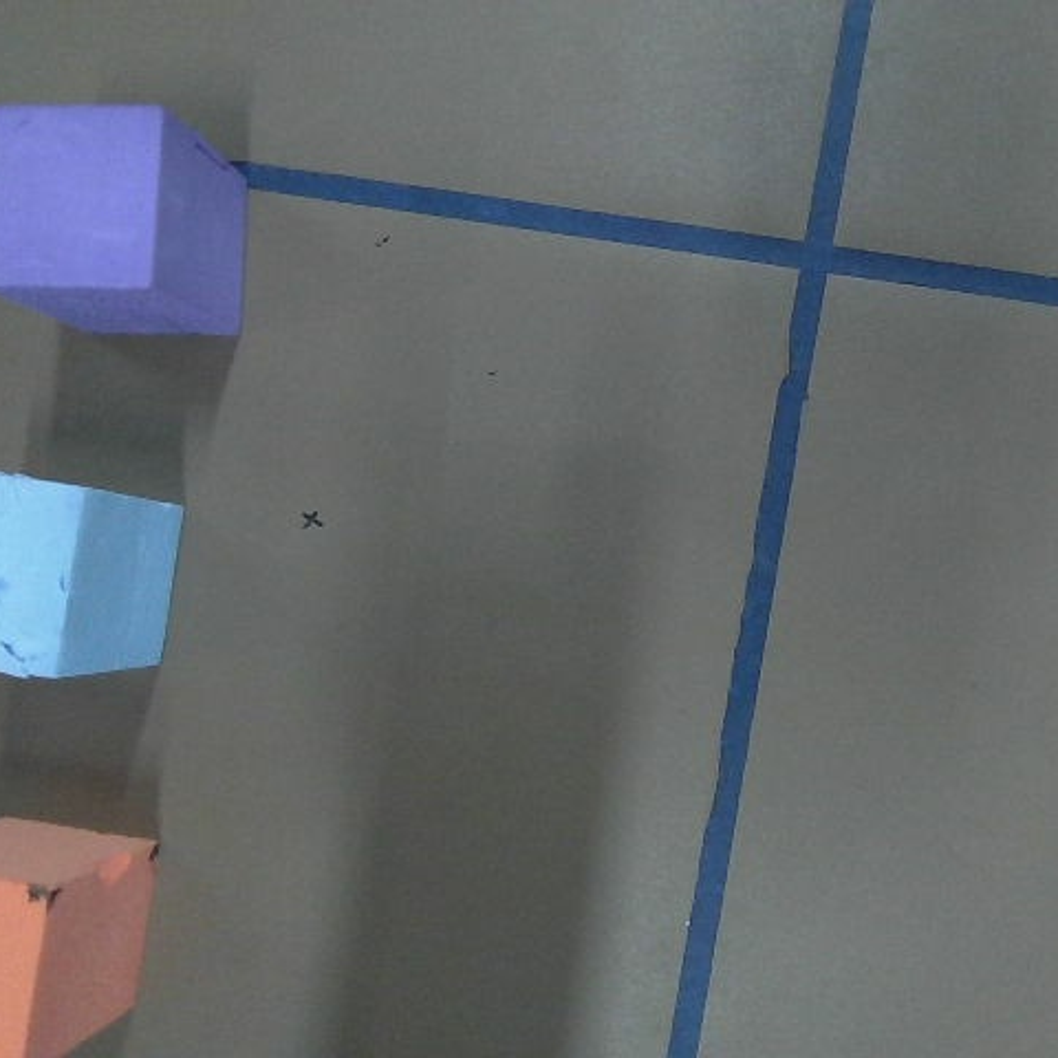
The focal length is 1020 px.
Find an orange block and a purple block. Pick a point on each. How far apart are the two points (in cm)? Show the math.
Orange block: pixel (51, 902), depth: about 31.2 cm
Purple block: pixel (111, 208), depth: about 32.4 cm
Gap across the image: about 21.7 cm
Depth gap = 32.4 - 31.2 = 1.2 cm
Distance = sqrt(gap across the image^2 + depth gap^2) = sqrt(21.7^2 + 1.2^2) = 21.7 cm
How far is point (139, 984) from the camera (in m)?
0.37
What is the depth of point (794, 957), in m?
0.36
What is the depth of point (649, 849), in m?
0.36
